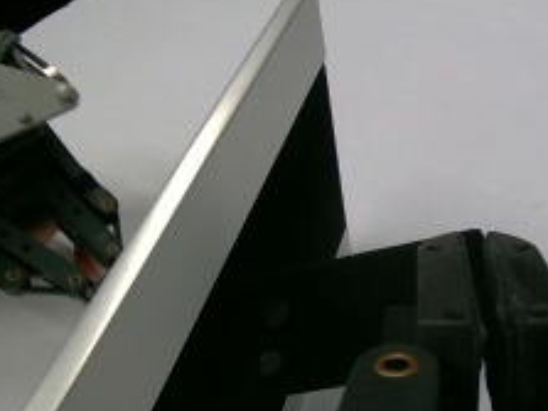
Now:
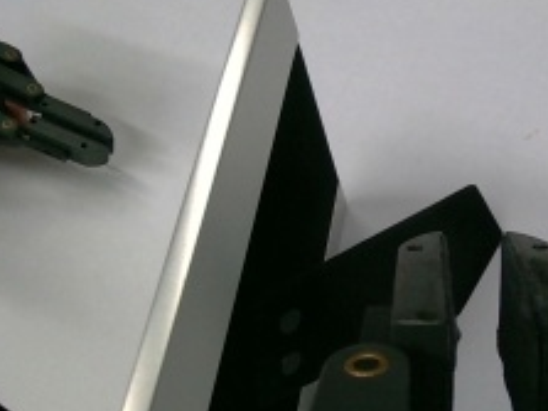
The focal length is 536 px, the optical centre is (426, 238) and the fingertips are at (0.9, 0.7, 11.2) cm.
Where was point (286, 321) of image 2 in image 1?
[271, 314]
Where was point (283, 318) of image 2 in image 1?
[268, 310]
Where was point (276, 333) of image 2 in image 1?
[261, 326]
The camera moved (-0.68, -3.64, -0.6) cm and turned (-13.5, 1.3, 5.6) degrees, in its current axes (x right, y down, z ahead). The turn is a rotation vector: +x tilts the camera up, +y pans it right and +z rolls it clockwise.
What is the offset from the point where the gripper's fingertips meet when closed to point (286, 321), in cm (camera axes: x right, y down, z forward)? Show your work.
In image 1: (271, 314)
Lens distortion: small
With the camera's turn undone = (271, 314) rotated by (13.5, -1.3, -5.6) degrees = (261, 203)
Shift in y = 203 - 321 = -118 px
Pixels from centre = 203 - 238 = -35 px
Depth = (focal length * move down - pixels from centre * move ahead) / shift = (536 * (-3.64) - (-35) * (-0.6)) / (-118) = (-1951.04 - 21) / (-118) = -1972.04 / (-118) = 16.7 cm
Right of the camera = (x - centre x) * depth / focal length = (286 - 426) * 16.7 / 536 = -4.4 cm
Down from the camera = (y - centre y) * depth / focal length = (321 - 238) * 16.7 / 536 = 2.6 cm
From the fingertips = (right, down, depth) - fingertips = (-4.4, 2.6, 16.7) - (0.9, 0.7, 11.2) = (-5.3, 1.9, 5.5) cm
Would the fingertips close on that exact spot? no
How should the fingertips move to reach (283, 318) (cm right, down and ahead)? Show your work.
In image 1: (268, 310)
Lens distortion: small
With the camera's turn undone = (268, 310) rotated by (13.5, -1.3, -5.6) degrees = (257, 199)
Shift in y = 199 - 318 = -119 px
Pixels from centre = 199 - 238 = -39 px
Depth = (focal length * move down - pixels from centre * move ahead) / shift = (536 * (-3.64) - (-39) * (-0.6)) / (-119) = (-1951.04 - 23.4) / (-119) = -1974.44 / (-119) = 16.6 cm
Right of the camera = (x - centre x) * depth / focal length = (283 - 426) * 16.6 / 536 = -4.4 cm
Down from the camera = (y - centre y) * depth / focal length = (318 - 238) * 16.6 / 536 = 2.5 cm
From the fingertips = (right, down, depth) - fingertips = (-4.4, 2.5, 16.6) - (0.9, 0.7, 11.2) = (-5.3, 1.8, 5.4) cm
Would the fingertips close on that exact spot? no
